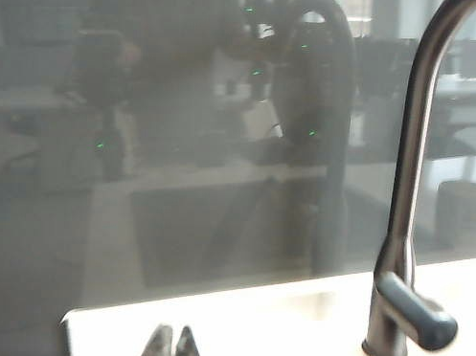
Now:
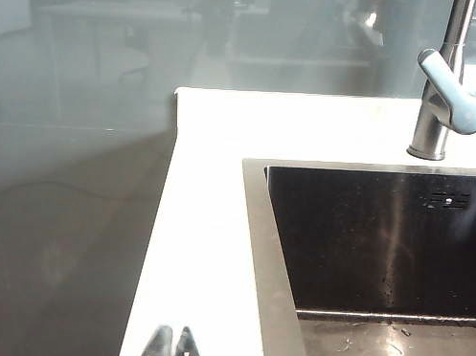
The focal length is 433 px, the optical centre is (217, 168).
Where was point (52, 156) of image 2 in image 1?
out of view
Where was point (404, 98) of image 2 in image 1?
[344, 272]
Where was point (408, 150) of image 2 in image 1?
[364, 347]
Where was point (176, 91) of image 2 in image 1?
[66, 316]
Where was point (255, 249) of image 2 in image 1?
out of view
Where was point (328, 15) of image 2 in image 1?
[246, 200]
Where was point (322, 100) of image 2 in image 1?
[254, 295]
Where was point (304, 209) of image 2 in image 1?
out of view
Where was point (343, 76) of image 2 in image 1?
[273, 260]
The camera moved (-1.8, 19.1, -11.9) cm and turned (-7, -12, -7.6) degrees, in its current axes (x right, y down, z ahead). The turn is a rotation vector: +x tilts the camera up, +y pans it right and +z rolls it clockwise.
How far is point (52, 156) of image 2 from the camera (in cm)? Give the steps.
Match in image 1: out of view, so can't triangulate
Depth by eye ≈ 65.0 cm
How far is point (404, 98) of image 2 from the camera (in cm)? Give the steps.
Match in image 1: (344, 272)
Lens distortion: small
Without the rotation = (344, 272) rotated by (7, 12, 7.6) degrees = (433, 247)
Disparity in y = 247 - 98 = 149 px
Pixels from centre = 247 - 168 = 79 px
Depth = (focal length × move down - pixels from centre × move ahead) / disparity = (433 × 19.1 - 79 × (-11.9)) / 149 = (8270.3 - (-940.1)) / 149 = 9210.4 / 149 = 61.8 cm
